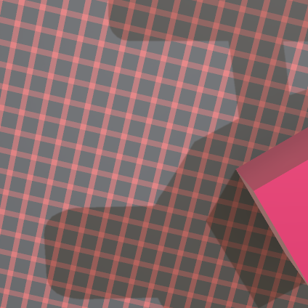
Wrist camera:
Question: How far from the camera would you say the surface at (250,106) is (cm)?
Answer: Approx. 21.5 cm.

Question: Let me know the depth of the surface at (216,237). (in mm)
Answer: Approx. 223 mm.

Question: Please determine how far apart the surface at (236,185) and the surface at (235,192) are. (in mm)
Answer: Approx. 3 mm.

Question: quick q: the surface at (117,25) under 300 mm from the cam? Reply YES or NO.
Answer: YES.

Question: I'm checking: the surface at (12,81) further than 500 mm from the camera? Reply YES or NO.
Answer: NO.

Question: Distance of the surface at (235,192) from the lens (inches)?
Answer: Approx. 8.7 in.

